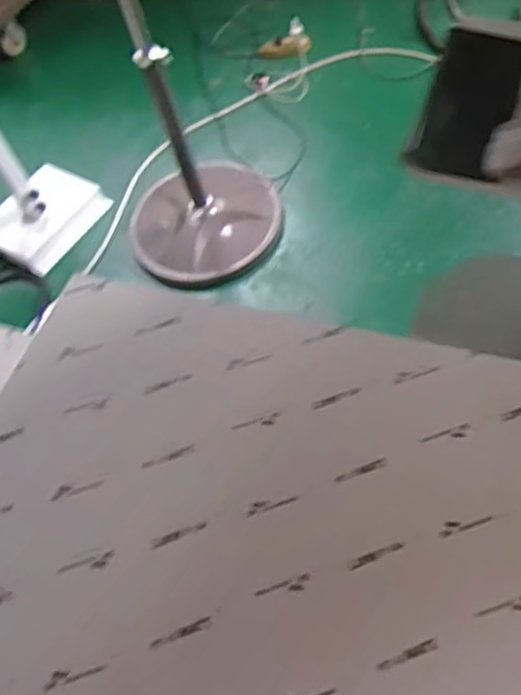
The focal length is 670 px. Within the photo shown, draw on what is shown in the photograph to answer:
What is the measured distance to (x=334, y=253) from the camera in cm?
180.8

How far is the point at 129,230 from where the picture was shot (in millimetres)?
1872

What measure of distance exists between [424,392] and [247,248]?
1.31m

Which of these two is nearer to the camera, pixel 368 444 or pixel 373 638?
pixel 373 638

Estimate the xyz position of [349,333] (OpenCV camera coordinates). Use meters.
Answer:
(0.080, -0.014, 0.599)

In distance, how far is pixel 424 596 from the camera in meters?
0.49

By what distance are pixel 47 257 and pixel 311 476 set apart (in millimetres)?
1372

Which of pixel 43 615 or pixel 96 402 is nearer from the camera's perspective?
pixel 43 615

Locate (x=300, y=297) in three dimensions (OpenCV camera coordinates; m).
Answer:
(0.107, -0.136, 1.781)

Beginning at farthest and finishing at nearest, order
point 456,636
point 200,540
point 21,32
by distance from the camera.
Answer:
point 21,32 > point 200,540 > point 456,636

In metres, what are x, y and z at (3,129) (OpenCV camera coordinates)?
(-0.694, -0.598, 1.847)

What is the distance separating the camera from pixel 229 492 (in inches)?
21.17

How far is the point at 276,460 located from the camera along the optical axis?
543mm

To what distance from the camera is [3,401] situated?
617 mm

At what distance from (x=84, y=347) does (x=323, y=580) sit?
0.28 meters

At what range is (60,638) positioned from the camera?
0.51m

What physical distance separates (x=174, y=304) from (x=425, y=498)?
280 millimetres

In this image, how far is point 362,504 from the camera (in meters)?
0.52

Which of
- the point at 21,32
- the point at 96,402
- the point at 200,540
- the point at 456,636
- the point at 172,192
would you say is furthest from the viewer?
the point at 21,32

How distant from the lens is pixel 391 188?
187.3cm

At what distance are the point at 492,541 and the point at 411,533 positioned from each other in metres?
0.06

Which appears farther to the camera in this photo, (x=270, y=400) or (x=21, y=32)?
(x=21, y=32)

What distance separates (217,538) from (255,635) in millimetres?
70
